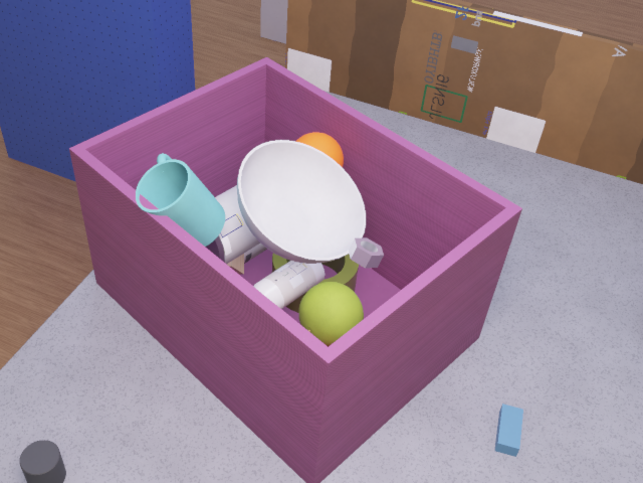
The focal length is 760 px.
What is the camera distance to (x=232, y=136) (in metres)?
1.022

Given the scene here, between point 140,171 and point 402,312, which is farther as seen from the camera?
point 140,171

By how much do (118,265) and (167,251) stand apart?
0.149m

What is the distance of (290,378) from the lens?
722 mm

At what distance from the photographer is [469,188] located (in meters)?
0.844

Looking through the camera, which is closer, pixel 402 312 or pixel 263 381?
pixel 402 312

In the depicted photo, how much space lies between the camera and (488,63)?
128.5 centimetres

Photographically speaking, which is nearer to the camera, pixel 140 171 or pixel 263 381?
pixel 263 381

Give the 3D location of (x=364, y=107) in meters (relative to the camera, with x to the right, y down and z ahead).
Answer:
(0.074, -0.232, 1.327)

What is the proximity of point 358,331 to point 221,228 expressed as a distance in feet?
0.736

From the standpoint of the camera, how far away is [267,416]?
80.2 centimetres

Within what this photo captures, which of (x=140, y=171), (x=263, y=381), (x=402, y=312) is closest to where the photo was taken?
(x=402, y=312)

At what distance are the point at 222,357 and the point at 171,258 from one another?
0.397 ft

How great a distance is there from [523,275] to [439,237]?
0.671ft

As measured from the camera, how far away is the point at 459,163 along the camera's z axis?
1.231 metres

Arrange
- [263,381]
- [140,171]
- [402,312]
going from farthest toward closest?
[140,171] → [263,381] → [402,312]

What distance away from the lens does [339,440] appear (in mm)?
785

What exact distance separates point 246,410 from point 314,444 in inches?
4.46

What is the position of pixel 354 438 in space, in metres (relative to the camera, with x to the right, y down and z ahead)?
(0.035, 0.210, 0.818)

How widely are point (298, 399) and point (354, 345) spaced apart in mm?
95

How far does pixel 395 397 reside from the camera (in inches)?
33.44

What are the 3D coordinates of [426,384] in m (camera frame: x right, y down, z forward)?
(0.125, 0.170, 0.912)

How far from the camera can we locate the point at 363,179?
967mm
